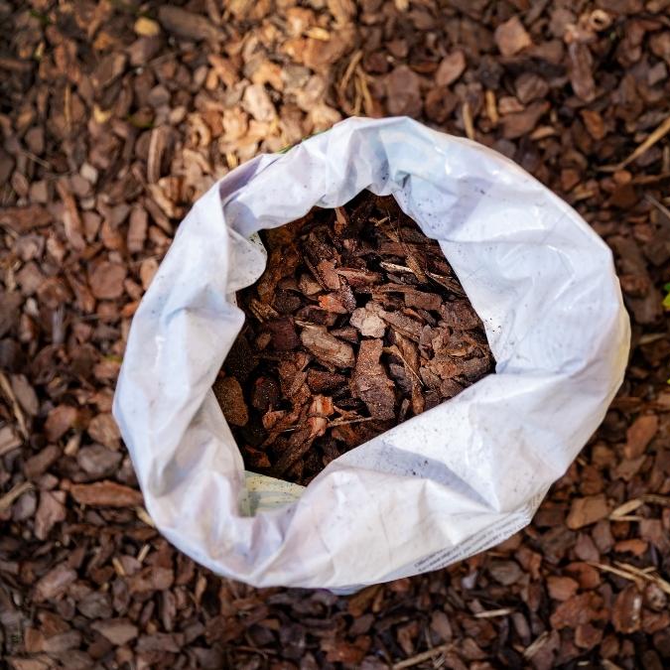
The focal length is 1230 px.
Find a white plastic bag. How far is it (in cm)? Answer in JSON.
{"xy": [428, 452], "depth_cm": 87.5}
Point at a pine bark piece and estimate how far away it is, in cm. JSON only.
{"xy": [373, 381], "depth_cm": 94.9}
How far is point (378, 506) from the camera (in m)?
0.849
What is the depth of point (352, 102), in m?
1.080
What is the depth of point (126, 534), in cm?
105.6
